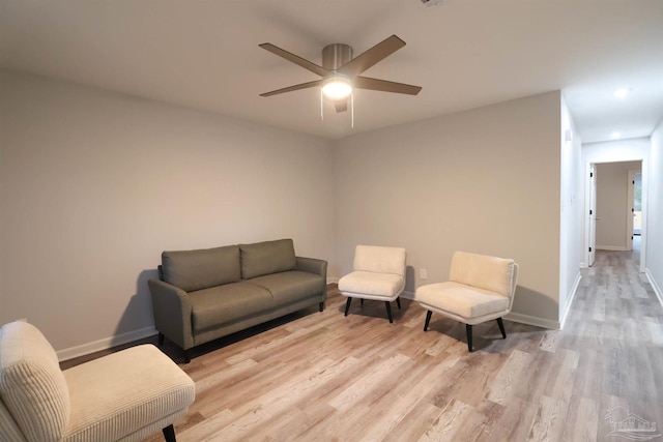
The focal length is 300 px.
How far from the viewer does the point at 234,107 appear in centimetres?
342

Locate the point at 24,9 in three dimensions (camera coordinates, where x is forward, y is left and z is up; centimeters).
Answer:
(168, 172, 118)

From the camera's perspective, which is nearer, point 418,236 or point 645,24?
point 645,24

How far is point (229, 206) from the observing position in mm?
3848

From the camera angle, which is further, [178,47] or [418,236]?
[418,236]

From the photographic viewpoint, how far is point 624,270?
561cm

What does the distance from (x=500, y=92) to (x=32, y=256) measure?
4.60m

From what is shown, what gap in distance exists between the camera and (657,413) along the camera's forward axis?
1882 millimetres

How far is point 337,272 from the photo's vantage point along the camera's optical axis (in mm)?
5297

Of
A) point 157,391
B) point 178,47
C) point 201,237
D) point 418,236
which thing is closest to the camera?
point 157,391

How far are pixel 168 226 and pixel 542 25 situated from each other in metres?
3.69

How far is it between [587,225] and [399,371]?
5.78 meters

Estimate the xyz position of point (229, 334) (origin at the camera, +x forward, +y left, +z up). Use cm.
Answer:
(313, 107, -119)

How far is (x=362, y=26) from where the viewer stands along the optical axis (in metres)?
1.89

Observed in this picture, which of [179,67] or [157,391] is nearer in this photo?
[157,391]

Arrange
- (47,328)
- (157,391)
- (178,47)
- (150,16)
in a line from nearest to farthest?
(157,391)
(150,16)
(178,47)
(47,328)

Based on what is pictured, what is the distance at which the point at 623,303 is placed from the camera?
3873 millimetres

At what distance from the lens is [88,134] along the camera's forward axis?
280 centimetres

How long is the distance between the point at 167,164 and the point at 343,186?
2723mm

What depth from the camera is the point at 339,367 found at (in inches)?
98.9

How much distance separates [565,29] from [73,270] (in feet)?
14.1

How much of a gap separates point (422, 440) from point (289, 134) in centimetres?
399

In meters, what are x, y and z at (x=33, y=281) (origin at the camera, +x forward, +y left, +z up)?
(2.56, 2.54, -0.51)
